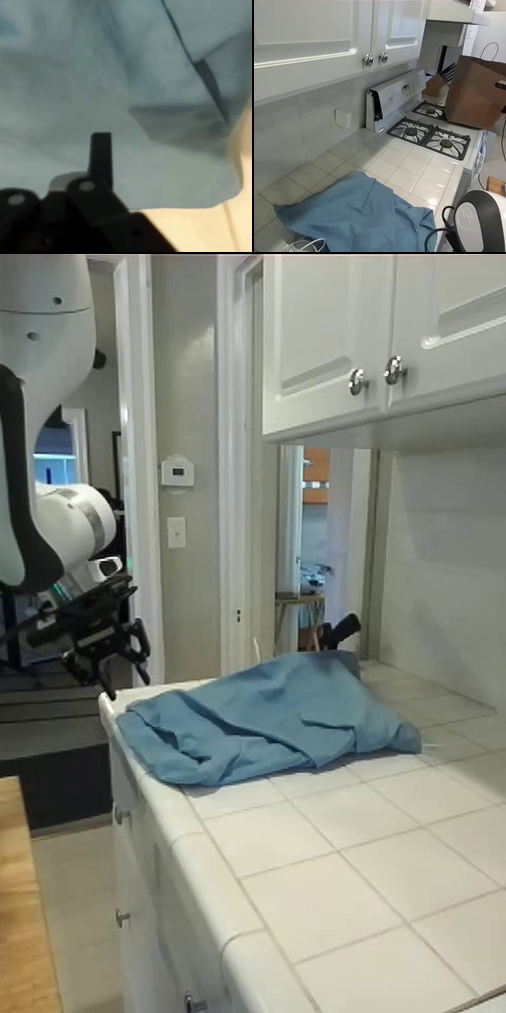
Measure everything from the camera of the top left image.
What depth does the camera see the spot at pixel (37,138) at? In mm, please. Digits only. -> 233
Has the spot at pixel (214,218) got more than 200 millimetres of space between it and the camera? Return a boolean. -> true
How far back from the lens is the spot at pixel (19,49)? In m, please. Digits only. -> 0.179
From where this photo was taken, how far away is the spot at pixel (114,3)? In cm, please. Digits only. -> 17.5
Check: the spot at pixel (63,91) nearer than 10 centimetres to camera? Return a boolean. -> false
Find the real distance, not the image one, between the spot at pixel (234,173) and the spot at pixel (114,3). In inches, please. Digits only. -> 3.9
